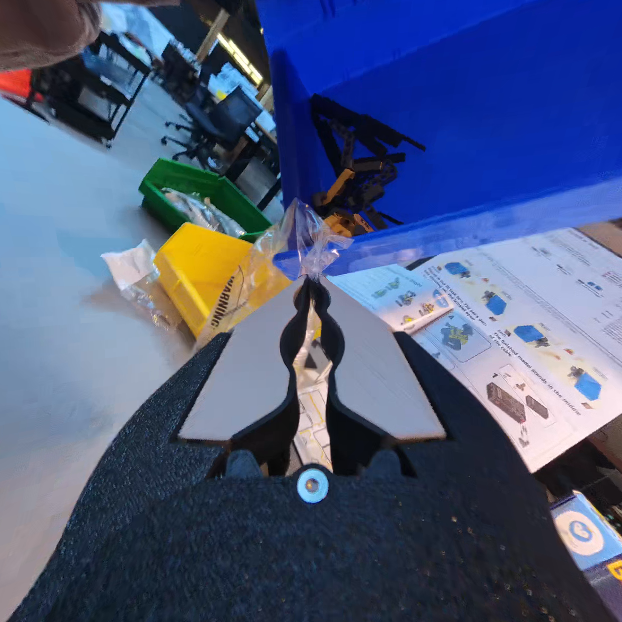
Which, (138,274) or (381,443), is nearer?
(381,443)

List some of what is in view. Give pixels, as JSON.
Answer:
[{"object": "clear bag", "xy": [304, 238]}]

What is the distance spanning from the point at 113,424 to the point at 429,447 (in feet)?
0.969

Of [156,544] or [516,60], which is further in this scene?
[516,60]

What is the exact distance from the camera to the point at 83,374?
0.273 meters

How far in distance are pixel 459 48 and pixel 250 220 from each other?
2.185 ft

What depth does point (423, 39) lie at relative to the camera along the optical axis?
222 mm

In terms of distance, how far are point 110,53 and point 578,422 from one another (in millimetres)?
3197

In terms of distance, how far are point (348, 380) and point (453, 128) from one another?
231mm

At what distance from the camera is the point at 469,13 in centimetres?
20.7

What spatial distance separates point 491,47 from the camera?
207 millimetres

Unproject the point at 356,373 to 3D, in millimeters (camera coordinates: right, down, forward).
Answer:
(13, 18, 80)

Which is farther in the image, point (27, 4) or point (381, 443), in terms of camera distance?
point (27, 4)

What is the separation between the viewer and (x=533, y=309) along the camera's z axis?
374 millimetres

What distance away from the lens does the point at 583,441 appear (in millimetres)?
1177

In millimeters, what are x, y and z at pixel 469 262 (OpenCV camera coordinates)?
(248, -77, 429)

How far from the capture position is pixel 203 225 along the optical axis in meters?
0.544

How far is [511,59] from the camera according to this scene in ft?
0.657
